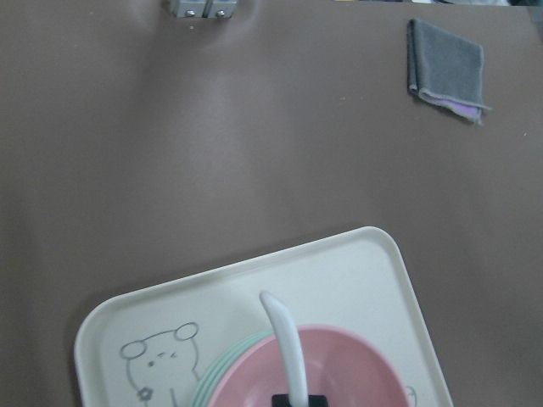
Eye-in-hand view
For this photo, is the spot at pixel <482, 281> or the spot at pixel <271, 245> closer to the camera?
The spot at pixel <271, 245>

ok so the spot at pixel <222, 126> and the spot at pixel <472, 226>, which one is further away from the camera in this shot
The spot at pixel <472, 226>

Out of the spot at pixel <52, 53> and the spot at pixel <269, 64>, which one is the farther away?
The spot at pixel <269, 64>

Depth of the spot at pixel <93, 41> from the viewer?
About 14.3 in

